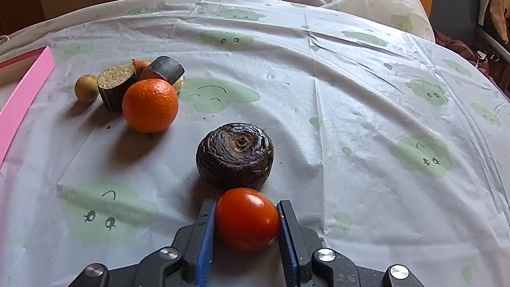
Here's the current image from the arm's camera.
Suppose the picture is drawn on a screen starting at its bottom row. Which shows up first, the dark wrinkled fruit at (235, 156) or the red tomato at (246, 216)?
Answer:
the red tomato
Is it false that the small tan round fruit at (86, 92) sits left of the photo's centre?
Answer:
no
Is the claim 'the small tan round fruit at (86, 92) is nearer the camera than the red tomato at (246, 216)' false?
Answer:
yes
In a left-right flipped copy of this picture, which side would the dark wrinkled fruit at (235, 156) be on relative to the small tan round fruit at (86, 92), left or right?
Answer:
left
